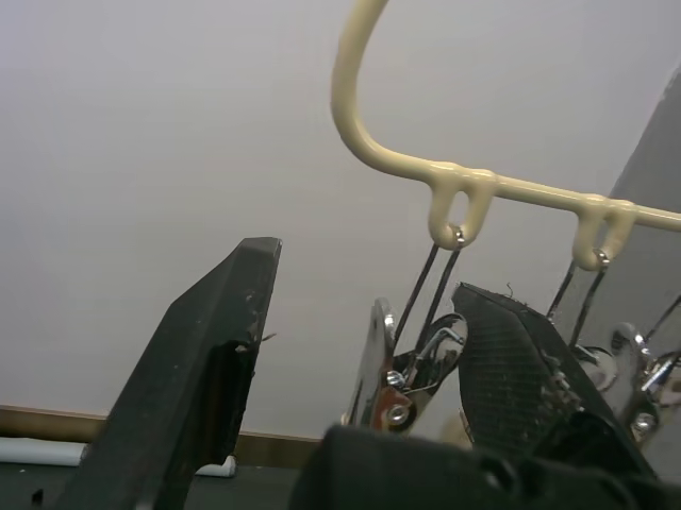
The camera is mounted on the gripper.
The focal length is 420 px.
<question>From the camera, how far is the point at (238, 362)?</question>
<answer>Relative to the camera, the point at (238, 362) sits at a depth of 70 mm.</answer>
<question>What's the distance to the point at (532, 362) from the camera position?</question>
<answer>Measured from the camera, the point at (532, 362) is 72 mm away.</answer>
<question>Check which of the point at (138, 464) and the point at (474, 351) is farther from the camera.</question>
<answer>Measured from the camera, the farther of the point at (138, 464) and the point at (474, 351) is the point at (474, 351).</answer>
